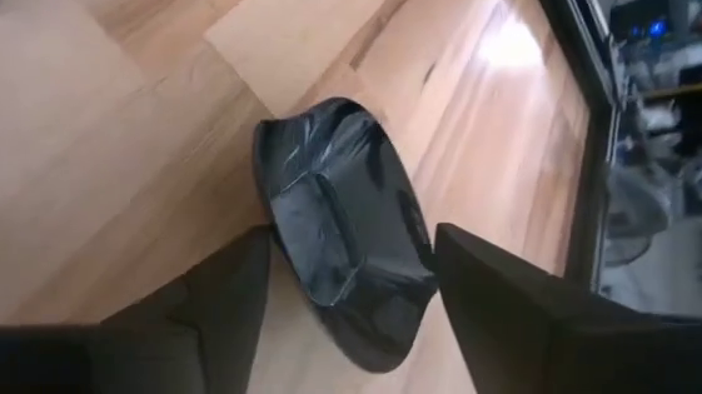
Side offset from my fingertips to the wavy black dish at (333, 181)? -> left 0.6 centimeters
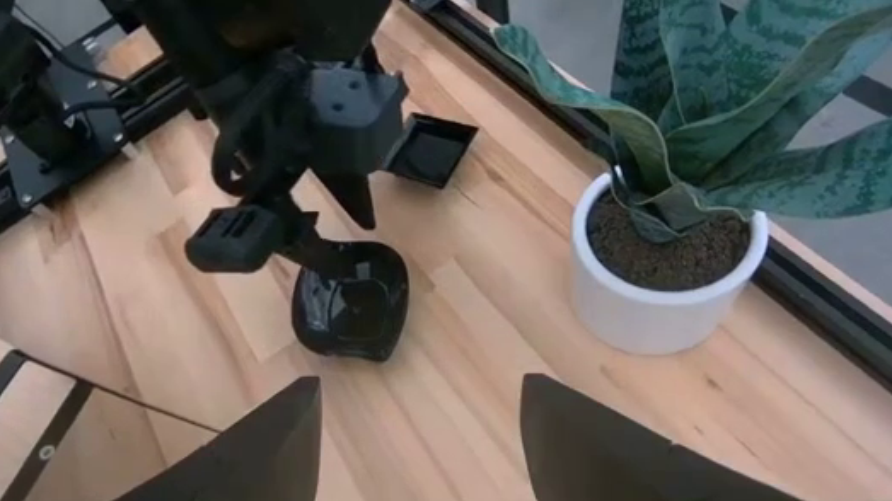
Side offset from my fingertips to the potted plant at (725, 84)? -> right 13.6 centimeters
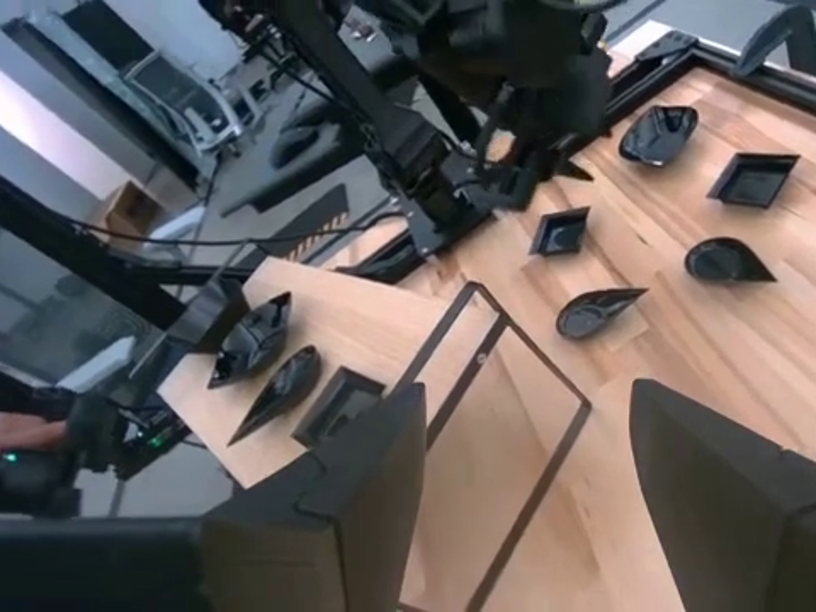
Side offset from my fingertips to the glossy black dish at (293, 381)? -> left 15.9 centimeters
